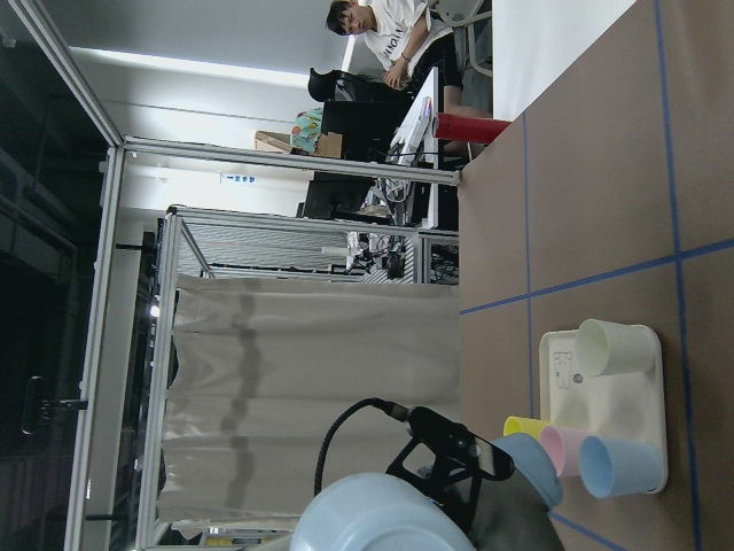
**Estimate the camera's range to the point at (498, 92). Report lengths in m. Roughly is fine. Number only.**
1.53

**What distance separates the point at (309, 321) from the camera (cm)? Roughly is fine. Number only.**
197

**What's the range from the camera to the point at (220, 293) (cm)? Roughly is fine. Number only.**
193

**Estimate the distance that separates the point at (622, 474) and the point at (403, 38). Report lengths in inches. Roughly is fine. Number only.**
116

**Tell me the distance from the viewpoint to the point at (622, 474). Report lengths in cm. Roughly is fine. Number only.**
65

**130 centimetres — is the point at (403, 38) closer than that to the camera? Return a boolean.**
False

